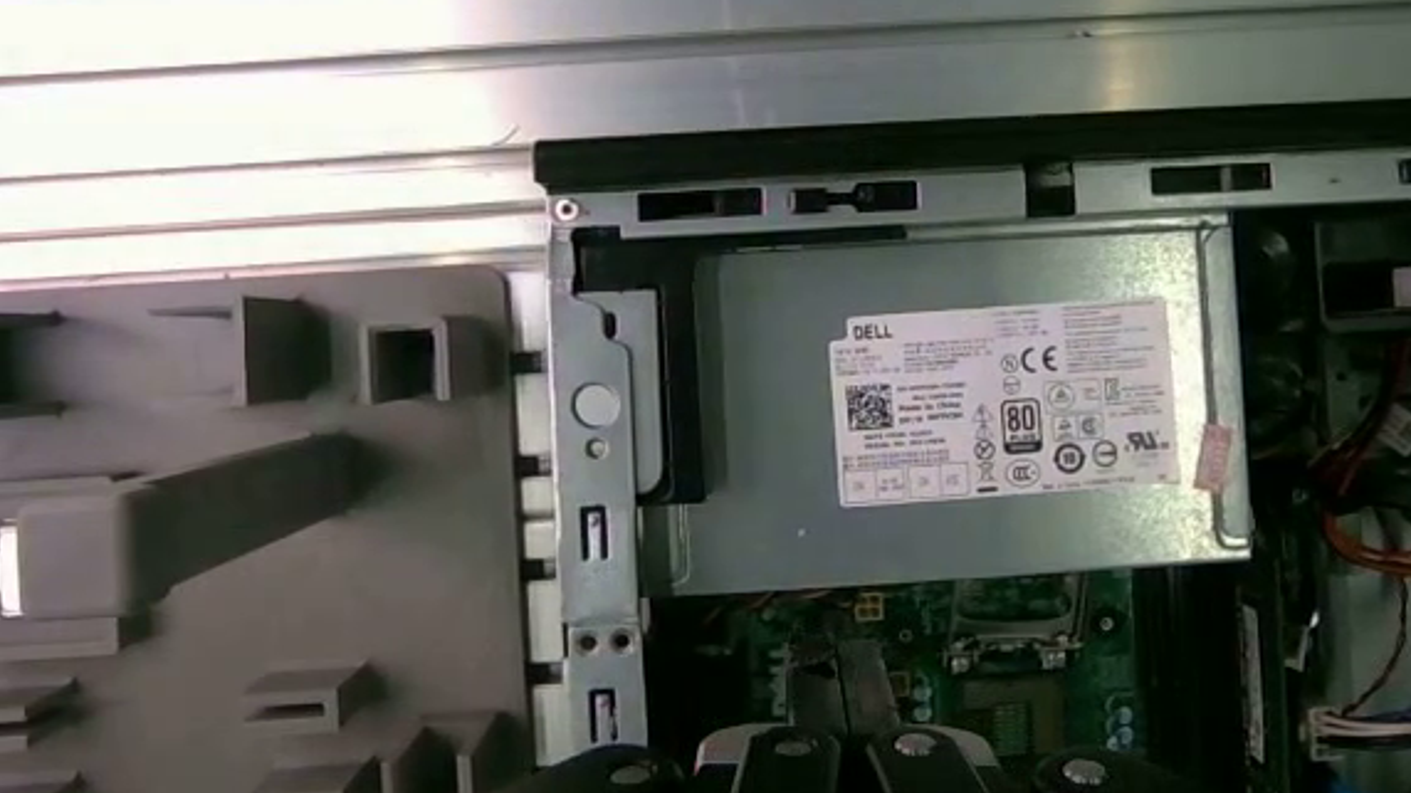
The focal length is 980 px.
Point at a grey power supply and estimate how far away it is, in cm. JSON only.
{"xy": [952, 433], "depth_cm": 22.0}
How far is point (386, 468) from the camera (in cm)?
37.0
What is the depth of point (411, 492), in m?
0.370
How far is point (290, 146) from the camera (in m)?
0.380
